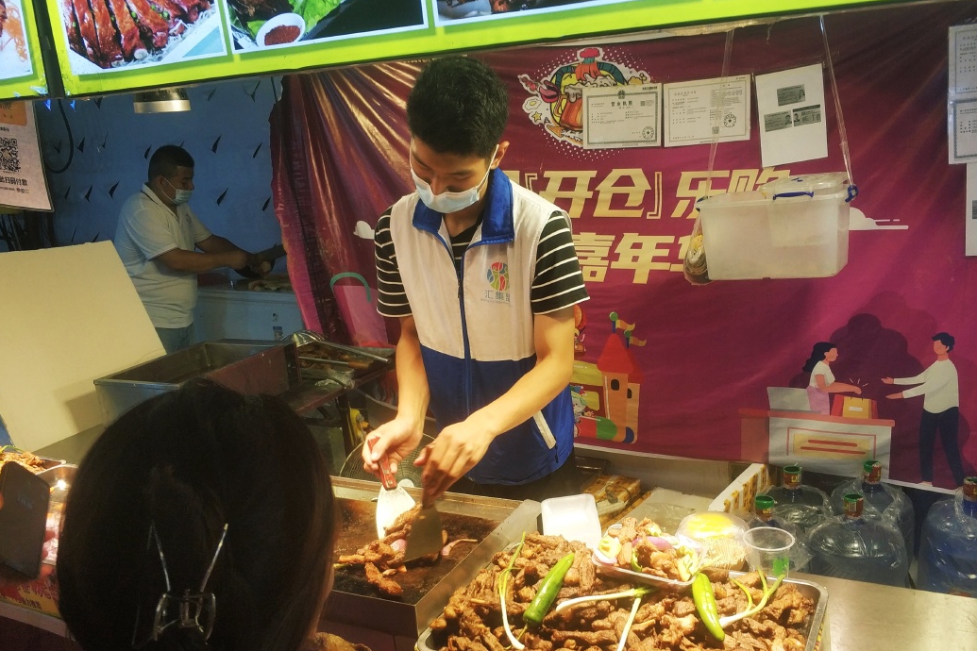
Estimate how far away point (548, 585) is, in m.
1.329
